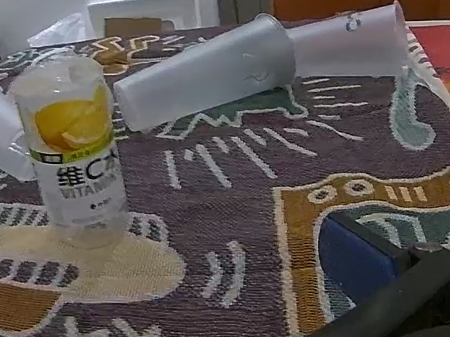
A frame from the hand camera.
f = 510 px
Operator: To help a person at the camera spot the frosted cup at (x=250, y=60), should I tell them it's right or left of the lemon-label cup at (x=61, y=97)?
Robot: Right.
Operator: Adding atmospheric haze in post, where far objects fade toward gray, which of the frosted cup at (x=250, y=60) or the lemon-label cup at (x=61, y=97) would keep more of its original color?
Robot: The lemon-label cup.
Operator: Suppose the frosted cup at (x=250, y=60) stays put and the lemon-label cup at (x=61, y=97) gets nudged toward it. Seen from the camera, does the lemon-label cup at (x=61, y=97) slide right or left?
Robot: Right.
